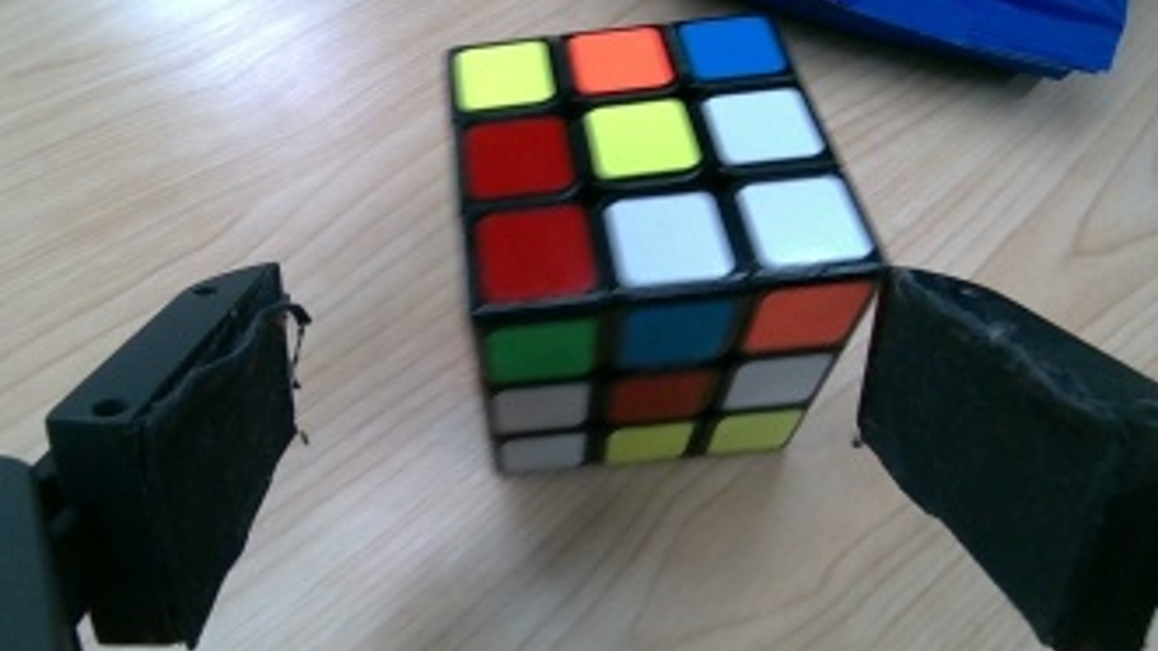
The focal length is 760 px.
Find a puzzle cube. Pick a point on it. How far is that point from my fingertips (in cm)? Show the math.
Where the fingertips would meet: pixel (563, 347), depth ≈ 11.4 cm
Puzzle cube: pixel (652, 239), depth ≈ 10.4 cm
Ahead = object depth - fingertip depth = 10.4 - 11.4 = -1.0 cm
Right of the fingertips ≈ 1.1 cm
Down from the fingertips ≈ -1.5 cm
Straight-line distance = √(ahead² + right² + down²) = √((-1.0)² + 1.1² + (-1.5)²) = 2.1 cm
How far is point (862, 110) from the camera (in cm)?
19.1
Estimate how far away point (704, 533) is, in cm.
13.6
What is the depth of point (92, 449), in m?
0.064
